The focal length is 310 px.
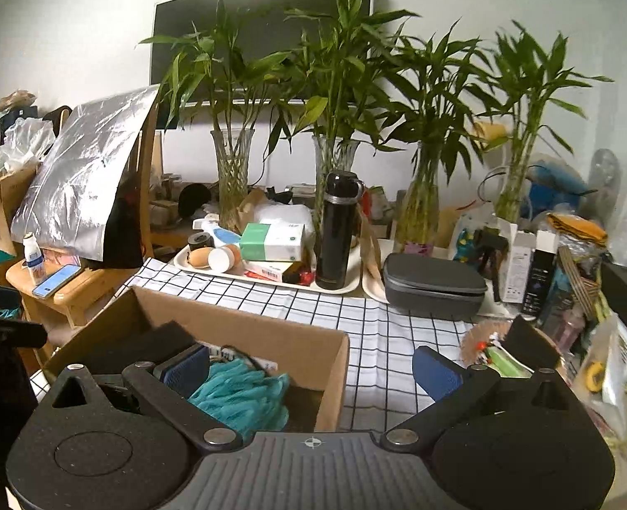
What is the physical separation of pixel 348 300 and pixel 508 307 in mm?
383

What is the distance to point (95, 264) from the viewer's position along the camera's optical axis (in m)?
0.698

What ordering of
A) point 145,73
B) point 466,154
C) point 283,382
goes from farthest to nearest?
1. point 145,73
2. point 466,154
3. point 283,382

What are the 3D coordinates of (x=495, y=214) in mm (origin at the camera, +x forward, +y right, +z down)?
(705, 470, -111)

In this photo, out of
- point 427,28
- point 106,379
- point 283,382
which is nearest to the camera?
point 106,379

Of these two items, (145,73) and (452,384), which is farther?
(145,73)

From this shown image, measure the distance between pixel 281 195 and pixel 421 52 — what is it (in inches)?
26.09

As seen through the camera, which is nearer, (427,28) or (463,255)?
(463,255)

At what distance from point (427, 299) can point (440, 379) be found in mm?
478

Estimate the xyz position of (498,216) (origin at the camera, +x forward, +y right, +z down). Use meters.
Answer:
(0.708, 0.481, -0.106)

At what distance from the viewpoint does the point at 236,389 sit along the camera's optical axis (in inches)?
10.39

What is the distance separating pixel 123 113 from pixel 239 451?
103.0 centimetres

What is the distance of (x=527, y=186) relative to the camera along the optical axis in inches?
37.07

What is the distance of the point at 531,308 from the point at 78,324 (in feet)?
3.695

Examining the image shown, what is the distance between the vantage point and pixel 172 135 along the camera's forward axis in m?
1.329

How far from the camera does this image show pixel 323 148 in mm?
679

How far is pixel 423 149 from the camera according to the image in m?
0.675

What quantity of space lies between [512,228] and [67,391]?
2.413 feet

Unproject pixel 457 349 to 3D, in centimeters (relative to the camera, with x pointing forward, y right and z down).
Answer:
(50.5, 26.1, 16.8)

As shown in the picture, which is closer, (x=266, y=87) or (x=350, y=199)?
(x=350, y=199)

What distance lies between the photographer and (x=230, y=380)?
0.879ft

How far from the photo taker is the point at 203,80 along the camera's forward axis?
632 millimetres

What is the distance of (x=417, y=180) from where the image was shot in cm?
71.3
